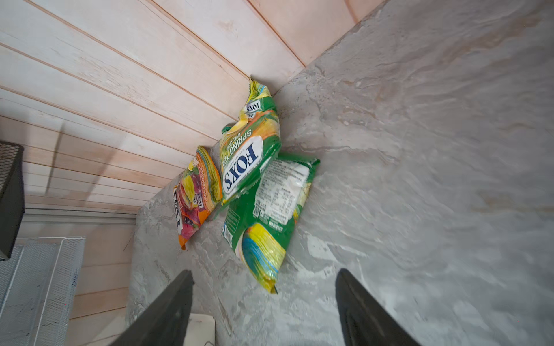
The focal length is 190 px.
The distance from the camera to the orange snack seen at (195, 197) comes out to 13.9 inches.
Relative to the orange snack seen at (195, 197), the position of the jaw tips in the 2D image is lower.
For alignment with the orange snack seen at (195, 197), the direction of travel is left.
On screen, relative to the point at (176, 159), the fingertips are lower.
